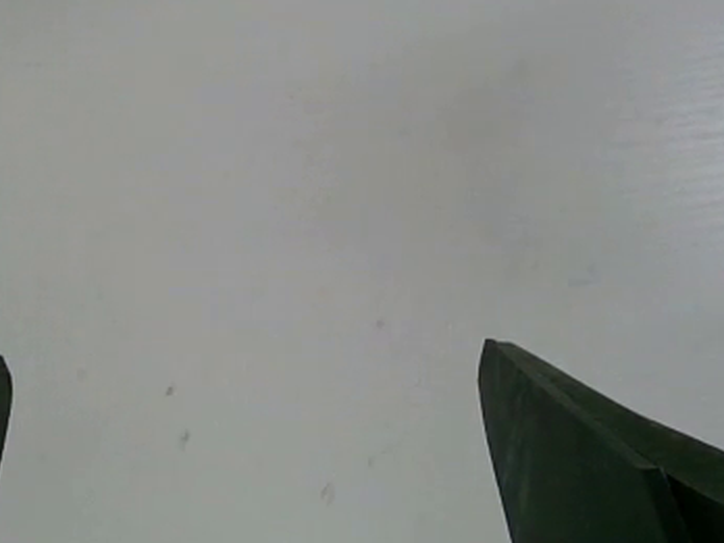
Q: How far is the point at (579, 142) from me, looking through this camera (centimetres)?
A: Somewhere near 35.0 cm.
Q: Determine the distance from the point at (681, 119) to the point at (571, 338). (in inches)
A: It comes to 3.8 in.
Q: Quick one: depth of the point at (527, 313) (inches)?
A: The camera is 13.8 in from the point at (527, 313).
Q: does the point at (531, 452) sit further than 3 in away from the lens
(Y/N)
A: Y.
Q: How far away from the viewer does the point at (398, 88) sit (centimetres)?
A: The camera is 39.2 cm from the point at (398, 88).
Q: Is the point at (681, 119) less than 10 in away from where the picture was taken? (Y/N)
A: N.
